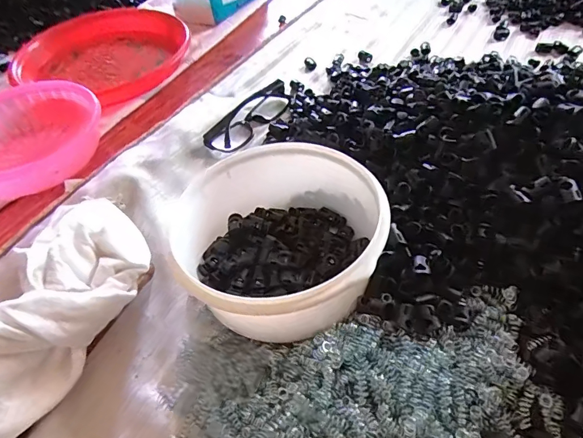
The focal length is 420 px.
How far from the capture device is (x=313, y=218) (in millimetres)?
388

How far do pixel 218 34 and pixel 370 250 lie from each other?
0.560 m

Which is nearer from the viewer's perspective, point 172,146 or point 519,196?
point 519,196

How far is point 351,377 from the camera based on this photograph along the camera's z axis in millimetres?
280

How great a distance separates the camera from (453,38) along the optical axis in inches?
24.42

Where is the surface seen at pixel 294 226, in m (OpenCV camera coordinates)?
(0.002, 0.006, 0.387)

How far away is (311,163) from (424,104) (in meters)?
0.116

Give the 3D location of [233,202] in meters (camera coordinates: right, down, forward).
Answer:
(-0.053, -0.015, 0.390)

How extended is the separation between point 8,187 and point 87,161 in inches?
3.30

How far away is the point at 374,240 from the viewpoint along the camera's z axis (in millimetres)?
283

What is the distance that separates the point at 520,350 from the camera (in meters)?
0.286

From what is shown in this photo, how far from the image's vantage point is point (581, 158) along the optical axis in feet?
1.009

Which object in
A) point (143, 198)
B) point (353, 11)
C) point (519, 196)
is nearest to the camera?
point (519, 196)

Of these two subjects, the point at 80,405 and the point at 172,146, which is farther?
the point at 172,146

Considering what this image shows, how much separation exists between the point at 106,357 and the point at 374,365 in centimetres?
21.5

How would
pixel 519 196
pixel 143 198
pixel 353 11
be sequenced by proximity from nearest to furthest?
pixel 519 196
pixel 143 198
pixel 353 11

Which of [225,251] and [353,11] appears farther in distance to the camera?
[353,11]

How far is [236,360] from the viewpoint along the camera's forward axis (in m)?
0.312

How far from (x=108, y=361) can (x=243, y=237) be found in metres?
0.147

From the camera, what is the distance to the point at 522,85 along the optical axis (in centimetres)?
36.0

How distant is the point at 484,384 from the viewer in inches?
10.84

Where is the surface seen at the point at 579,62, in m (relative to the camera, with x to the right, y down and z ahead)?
(0.371, -0.202, 0.545)

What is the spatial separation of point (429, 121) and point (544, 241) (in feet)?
0.436
